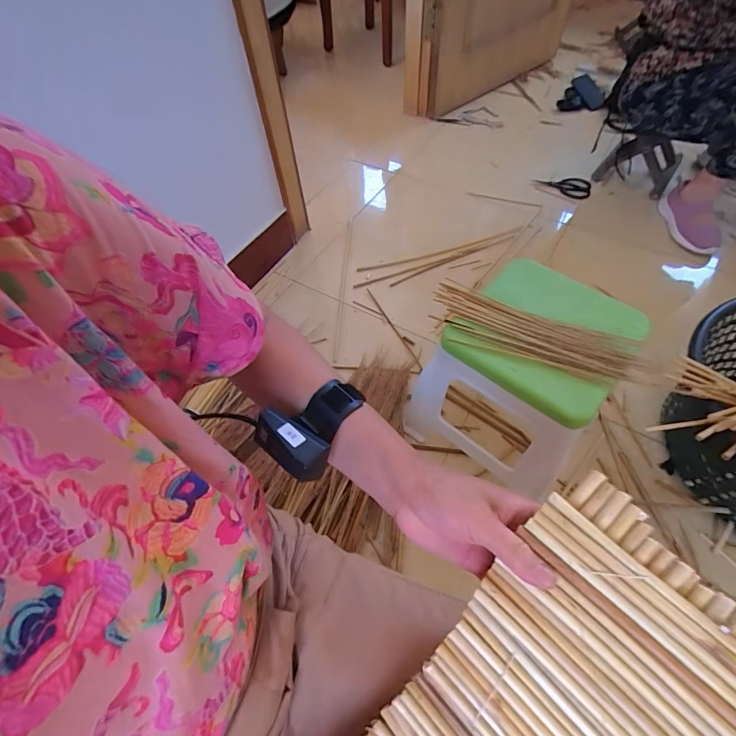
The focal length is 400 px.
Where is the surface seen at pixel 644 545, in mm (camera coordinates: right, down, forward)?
(180, 115, 260)

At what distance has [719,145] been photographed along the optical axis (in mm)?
991

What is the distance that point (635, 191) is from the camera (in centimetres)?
138.7

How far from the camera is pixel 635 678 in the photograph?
0.800 feet

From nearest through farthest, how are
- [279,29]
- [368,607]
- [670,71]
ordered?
[368,607] < [670,71] < [279,29]

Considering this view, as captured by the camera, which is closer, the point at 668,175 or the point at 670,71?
the point at 670,71

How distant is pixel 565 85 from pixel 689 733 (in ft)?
7.69

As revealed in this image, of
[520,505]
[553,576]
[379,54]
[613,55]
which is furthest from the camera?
[379,54]

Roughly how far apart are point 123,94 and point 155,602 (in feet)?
3.75

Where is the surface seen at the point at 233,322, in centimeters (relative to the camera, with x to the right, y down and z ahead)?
(-8.2, -2.8, 24.4)

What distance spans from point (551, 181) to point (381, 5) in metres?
1.68

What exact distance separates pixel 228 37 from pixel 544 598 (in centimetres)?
105.8

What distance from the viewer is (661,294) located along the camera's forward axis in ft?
4.34

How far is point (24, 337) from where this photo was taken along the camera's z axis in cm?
15.2

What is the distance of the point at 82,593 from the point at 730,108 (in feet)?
4.69

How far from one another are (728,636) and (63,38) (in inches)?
54.79

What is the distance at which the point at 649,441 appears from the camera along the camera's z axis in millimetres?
874

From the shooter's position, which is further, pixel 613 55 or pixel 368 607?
pixel 613 55

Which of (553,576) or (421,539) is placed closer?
(553,576)

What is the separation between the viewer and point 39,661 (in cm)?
16.6

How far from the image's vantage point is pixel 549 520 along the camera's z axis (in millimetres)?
278

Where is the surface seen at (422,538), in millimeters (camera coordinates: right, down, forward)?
(43, 133, 313)

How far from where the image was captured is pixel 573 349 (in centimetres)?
57.8
